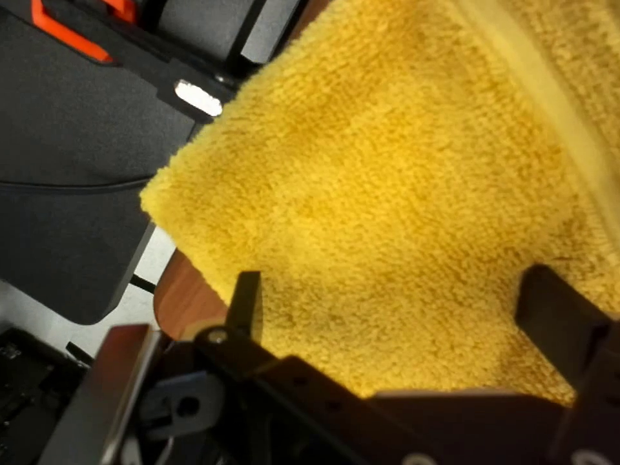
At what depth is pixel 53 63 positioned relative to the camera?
0.210 metres

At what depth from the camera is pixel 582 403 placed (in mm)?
83

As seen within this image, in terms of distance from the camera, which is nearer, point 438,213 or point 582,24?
point 582,24

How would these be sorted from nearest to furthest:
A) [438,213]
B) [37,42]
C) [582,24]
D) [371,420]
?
1. [371,420]
2. [582,24]
3. [438,213]
4. [37,42]

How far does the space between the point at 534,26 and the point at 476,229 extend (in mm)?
62

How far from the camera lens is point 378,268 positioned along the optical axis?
16.7 cm

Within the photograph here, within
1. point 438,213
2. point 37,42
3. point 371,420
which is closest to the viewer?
point 371,420

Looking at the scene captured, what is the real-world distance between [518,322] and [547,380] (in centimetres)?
2.8

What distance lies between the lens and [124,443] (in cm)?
8.2

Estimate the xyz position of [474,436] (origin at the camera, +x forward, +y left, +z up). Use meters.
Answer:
(0.084, -0.029, -0.036)

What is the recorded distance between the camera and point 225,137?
6.30 inches

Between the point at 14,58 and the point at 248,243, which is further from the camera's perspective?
the point at 14,58

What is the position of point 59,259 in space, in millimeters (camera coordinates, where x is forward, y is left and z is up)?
(245, 129, -14)

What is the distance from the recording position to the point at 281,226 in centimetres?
16.9

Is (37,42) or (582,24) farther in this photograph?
(37,42)

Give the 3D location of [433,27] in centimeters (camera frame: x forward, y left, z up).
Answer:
(14.3, -3.7, 6.2)

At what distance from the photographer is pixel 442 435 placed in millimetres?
84

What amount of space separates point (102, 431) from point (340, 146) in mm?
109

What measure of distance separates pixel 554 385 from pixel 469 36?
123 millimetres

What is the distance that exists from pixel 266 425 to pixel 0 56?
21.2 cm

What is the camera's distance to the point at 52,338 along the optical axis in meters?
1.156

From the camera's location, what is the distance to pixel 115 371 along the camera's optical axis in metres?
0.099
